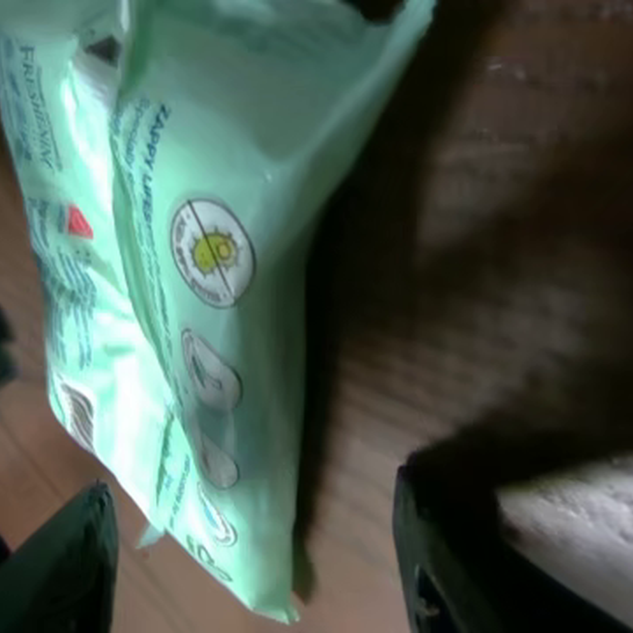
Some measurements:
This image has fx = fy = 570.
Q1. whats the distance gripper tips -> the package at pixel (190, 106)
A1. 0.066 meters

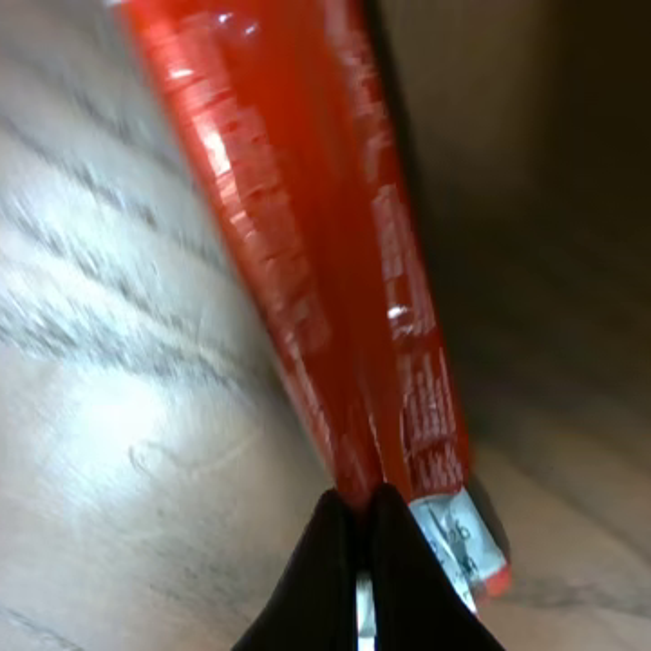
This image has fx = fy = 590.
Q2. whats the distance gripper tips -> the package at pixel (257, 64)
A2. 0.072 meters

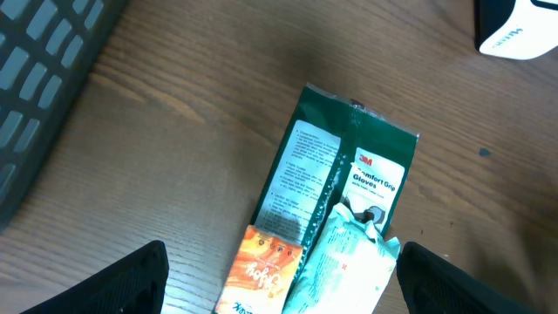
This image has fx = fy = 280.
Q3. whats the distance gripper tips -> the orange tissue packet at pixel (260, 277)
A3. 0.152 meters

